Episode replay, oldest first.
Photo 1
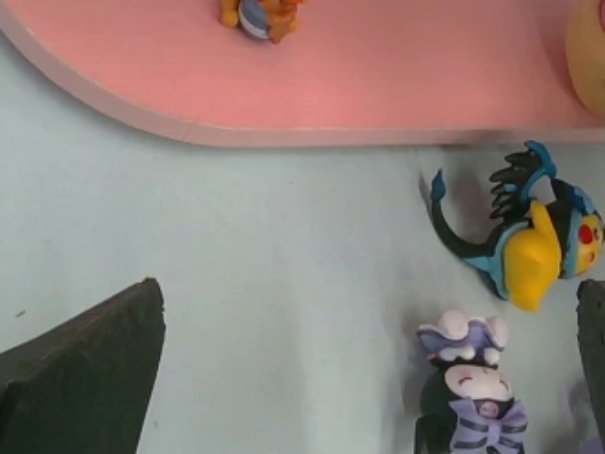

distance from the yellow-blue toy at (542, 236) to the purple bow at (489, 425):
3 inches
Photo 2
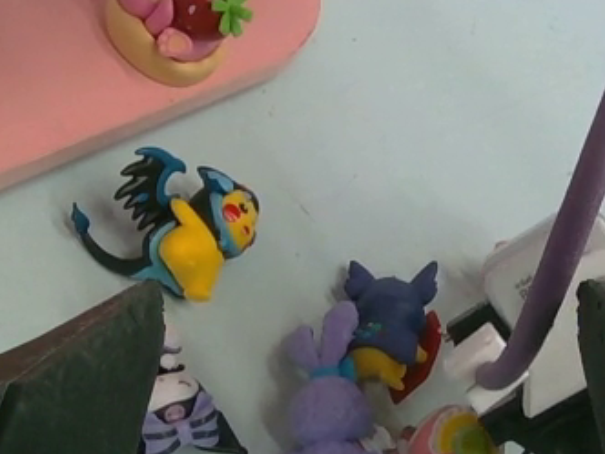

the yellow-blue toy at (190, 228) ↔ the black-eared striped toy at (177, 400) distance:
3 inches
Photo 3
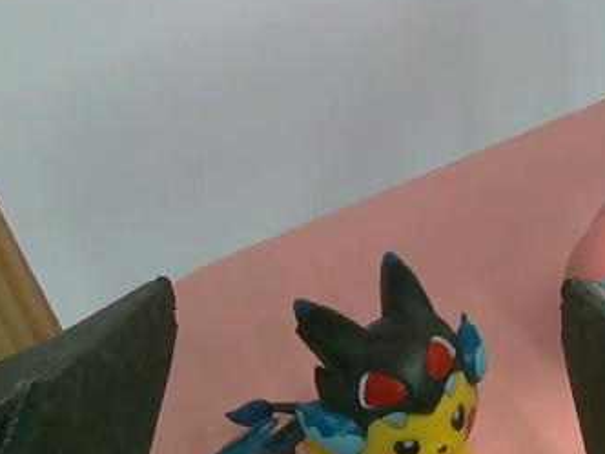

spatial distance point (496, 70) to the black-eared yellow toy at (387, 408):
19 inches
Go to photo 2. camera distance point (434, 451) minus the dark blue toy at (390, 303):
-2 inches
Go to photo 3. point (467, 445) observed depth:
7 inches
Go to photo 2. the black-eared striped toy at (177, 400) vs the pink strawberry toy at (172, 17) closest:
the black-eared striped toy
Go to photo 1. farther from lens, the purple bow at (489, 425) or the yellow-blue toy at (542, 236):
the yellow-blue toy
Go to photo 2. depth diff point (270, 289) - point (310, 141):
-2 inches
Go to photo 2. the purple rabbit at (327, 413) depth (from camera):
12 inches
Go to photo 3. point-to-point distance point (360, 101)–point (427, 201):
11 inches
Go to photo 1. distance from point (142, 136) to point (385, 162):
4 inches
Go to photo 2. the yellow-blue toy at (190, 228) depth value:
12 inches
